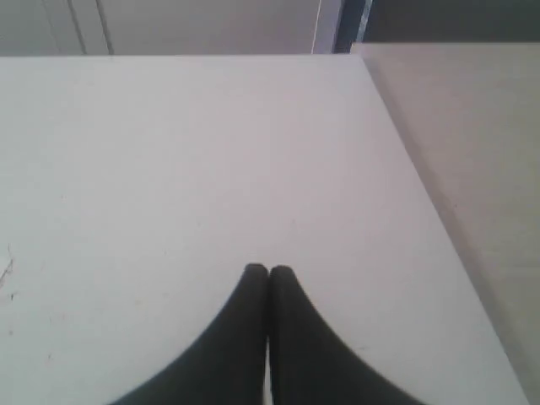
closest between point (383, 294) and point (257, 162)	point (383, 294)
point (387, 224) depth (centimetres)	43.7
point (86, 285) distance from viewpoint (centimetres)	38.2
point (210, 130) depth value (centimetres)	52.3
